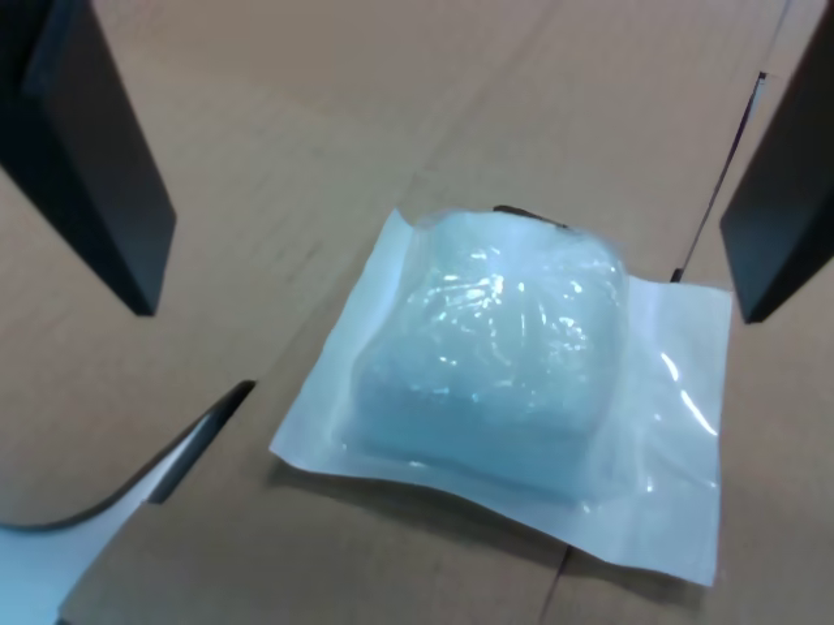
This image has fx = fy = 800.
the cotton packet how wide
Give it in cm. 6.1
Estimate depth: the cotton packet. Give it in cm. 14.9
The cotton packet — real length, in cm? 8.6
